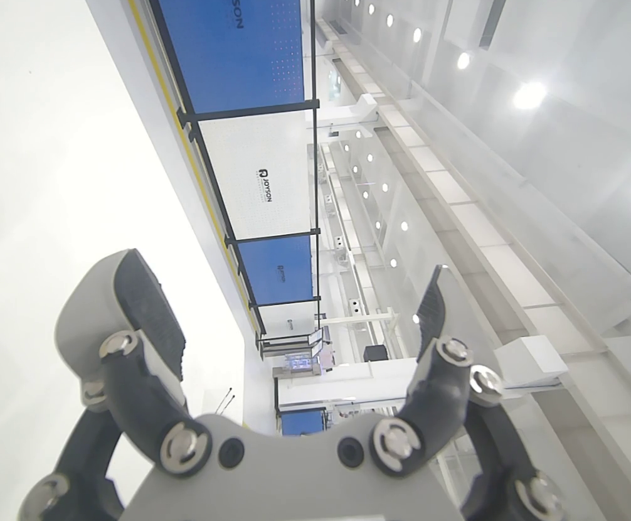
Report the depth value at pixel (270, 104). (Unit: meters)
1.854 m.
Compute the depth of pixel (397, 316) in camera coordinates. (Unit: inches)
219.5 in.
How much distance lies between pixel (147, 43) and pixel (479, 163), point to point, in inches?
166.4 in.
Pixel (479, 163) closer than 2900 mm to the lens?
Nope.
